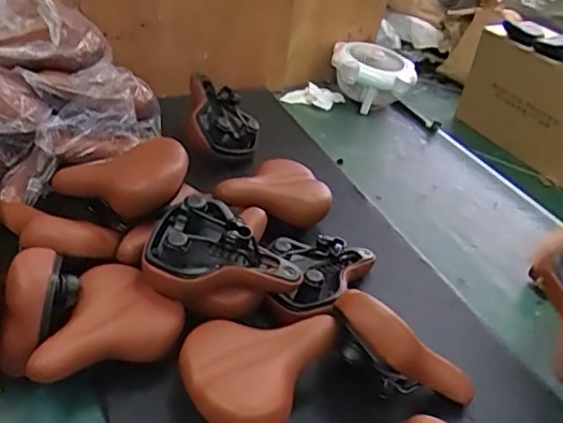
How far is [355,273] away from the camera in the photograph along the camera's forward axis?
1136 millimetres

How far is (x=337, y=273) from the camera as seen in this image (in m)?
1.082

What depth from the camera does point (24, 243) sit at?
3.170ft

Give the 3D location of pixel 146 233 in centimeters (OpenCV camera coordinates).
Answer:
(-23.1, 3.8, 103.1)

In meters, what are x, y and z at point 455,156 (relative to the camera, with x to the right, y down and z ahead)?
(0.442, -0.141, 1.559)

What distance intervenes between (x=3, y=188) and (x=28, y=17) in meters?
0.420

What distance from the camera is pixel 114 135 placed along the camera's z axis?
1.227m

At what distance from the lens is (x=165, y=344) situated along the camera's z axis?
91.6 centimetres

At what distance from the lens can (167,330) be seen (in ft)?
3.017

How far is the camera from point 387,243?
1.262 meters

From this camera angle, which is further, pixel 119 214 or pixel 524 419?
pixel 119 214

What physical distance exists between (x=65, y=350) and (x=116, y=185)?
1.058ft

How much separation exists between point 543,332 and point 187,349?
2.306 feet

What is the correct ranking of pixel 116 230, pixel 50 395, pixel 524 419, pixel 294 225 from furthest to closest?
pixel 294 225, pixel 116 230, pixel 524 419, pixel 50 395

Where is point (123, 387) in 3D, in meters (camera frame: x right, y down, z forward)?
(-0.233, 0.259, 0.889)

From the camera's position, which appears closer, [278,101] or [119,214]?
[119,214]

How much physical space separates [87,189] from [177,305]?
0.327 m

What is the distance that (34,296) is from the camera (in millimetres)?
828

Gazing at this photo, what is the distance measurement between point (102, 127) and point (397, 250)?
651 millimetres

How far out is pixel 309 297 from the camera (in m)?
1.011

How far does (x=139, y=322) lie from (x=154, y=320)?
0.023 meters

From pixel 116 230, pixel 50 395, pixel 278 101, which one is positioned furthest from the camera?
pixel 278 101

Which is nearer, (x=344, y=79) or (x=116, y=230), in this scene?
(x=116, y=230)
